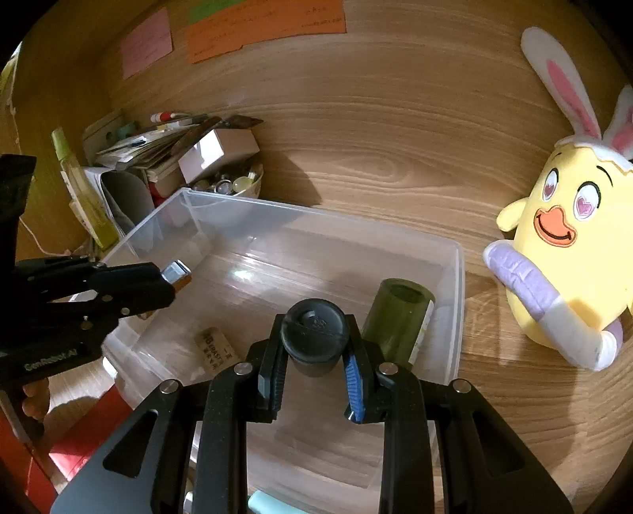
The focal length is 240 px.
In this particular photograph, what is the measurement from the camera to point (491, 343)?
0.159 meters

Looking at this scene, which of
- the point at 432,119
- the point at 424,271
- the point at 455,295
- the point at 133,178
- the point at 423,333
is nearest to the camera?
the point at 455,295

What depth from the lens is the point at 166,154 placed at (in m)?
0.232

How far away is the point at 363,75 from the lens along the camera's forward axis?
183mm

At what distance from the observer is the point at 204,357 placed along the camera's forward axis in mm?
163

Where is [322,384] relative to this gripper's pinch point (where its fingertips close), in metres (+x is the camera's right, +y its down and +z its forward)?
(0.006, 0.050, 0.029)

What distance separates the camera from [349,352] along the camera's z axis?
0.304ft

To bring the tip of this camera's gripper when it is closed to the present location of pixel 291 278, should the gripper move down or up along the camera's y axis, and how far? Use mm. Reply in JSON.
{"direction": "up", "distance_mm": 22}

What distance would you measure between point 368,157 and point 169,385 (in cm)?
26.4

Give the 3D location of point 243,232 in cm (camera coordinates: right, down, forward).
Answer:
(-6.5, -2.8, 22.4)

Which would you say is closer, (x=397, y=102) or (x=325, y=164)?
(x=397, y=102)

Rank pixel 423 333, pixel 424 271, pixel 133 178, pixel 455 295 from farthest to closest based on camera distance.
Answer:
1. pixel 133 178
2. pixel 424 271
3. pixel 423 333
4. pixel 455 295

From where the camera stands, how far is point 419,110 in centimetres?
18.7

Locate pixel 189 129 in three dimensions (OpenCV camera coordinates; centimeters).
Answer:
(-15.0, -16.3, 23.9)

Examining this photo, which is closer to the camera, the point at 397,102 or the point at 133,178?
the point at 397,102

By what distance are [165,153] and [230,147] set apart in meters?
0.083

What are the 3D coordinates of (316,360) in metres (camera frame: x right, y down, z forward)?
(0.002, 0.038, 0.090)

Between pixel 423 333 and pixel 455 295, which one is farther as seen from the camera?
pixel 423 333

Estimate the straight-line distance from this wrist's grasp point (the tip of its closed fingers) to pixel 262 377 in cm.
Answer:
5.8

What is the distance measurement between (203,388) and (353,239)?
0.448 ft

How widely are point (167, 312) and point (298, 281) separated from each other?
13.6 cm

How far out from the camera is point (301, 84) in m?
0.209

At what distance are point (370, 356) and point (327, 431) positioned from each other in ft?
0.293

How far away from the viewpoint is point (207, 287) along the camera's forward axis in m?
0.230

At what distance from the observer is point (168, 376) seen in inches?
6.42

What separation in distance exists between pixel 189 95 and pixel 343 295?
0.335 metres

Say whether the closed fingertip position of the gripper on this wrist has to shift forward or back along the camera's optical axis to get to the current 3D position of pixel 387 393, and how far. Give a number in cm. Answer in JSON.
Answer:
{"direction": "back", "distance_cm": 6.0}
